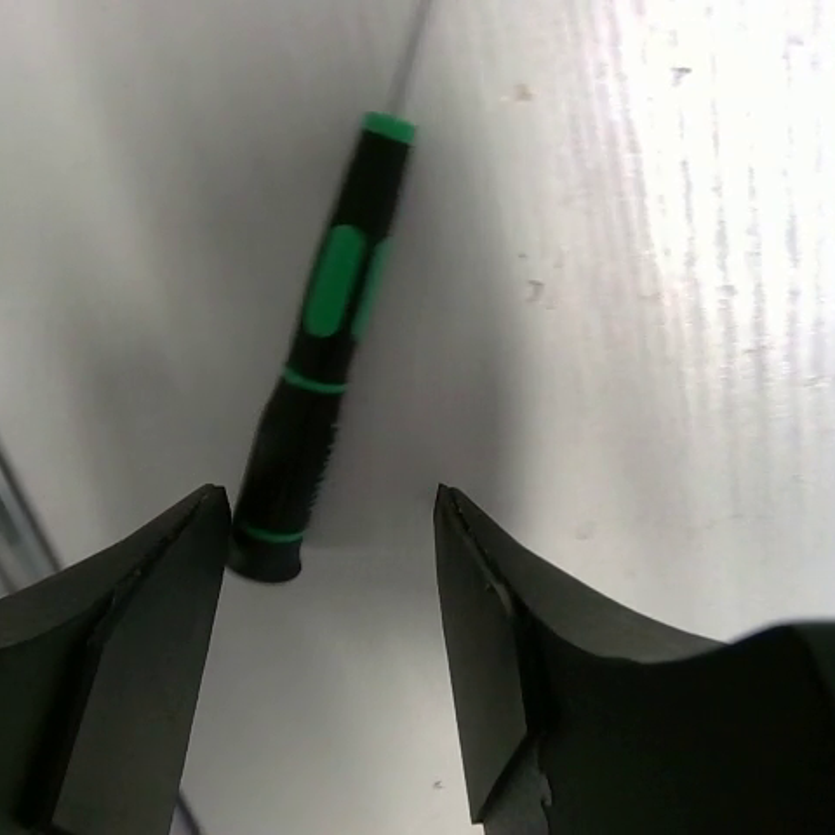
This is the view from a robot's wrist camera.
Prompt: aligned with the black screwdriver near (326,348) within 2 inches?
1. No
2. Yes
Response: 2.

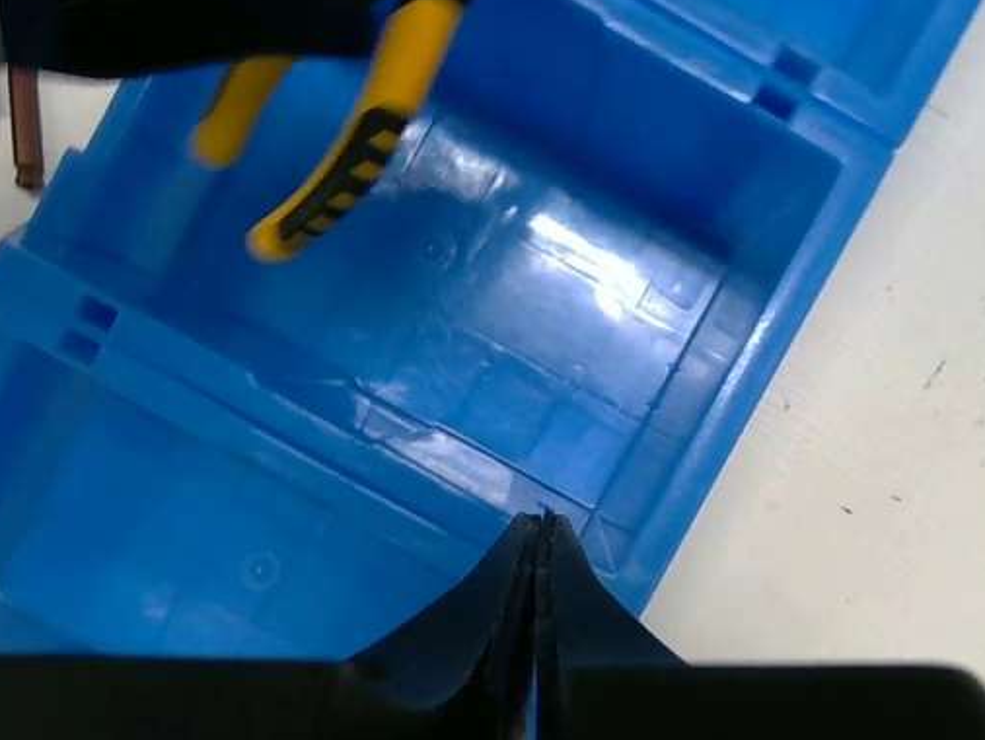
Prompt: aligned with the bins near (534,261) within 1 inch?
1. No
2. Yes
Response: 1.

